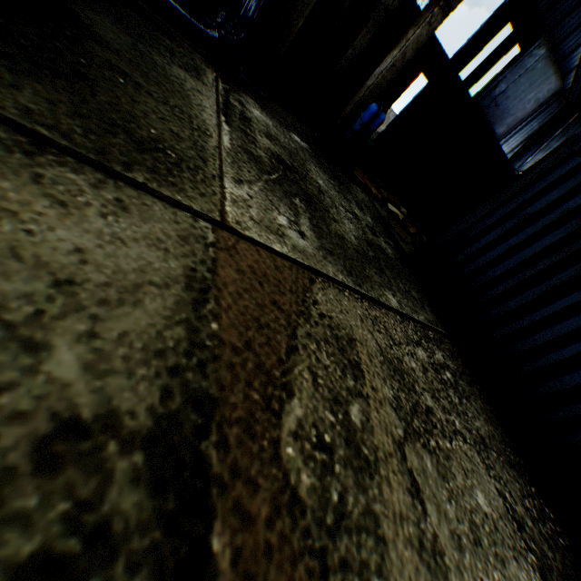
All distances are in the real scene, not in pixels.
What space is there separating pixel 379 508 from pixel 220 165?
9.71ft

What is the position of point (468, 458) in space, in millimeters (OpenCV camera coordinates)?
(1626, 1535, 2648)

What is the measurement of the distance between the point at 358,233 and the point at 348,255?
3.48 ft

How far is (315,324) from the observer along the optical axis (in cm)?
229

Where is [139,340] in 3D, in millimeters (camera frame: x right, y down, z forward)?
(-670, 223, 1287)

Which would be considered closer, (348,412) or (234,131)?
(348,412)

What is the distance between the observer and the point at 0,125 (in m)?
1.47

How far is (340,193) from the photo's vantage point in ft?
17.8

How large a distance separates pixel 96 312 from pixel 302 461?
47.3 inches

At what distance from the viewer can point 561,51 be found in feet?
60.7

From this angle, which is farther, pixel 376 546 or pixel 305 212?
pixel 305 212

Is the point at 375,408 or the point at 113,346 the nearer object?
the point at 113,346

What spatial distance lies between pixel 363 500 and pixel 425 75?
47.0 feet

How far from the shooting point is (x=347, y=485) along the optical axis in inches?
61.9

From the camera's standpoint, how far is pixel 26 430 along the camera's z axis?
89 centimetres

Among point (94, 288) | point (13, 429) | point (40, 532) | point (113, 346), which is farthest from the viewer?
point (94, 288)

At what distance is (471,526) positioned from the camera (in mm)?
2084

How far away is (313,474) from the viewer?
147 cm

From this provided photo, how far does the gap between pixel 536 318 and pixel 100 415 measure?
5.17m

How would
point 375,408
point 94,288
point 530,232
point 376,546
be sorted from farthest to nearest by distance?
point 530,232 → point 375,408 → point 376,546 → point 94,288

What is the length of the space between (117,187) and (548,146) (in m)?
30.8

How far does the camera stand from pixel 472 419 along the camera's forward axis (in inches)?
127

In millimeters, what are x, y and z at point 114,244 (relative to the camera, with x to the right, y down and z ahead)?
(-906, -237, 1499)
